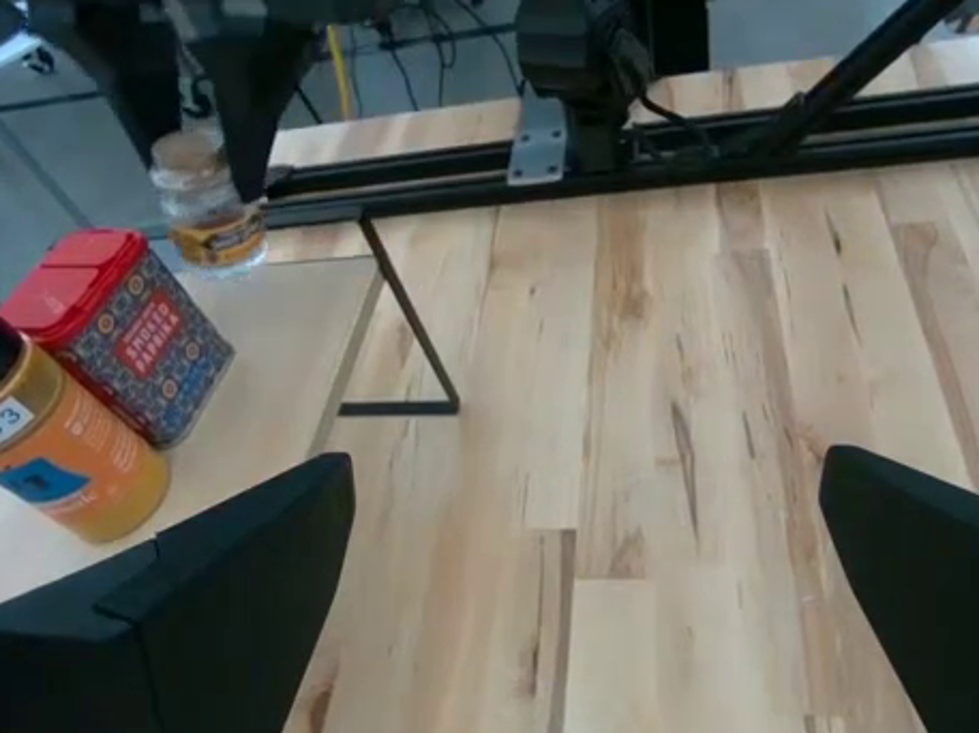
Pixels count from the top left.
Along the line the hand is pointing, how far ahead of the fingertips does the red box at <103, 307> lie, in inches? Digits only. 6.9
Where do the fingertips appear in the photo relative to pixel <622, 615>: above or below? Above
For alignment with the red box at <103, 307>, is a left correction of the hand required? Yes
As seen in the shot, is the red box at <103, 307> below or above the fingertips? Above
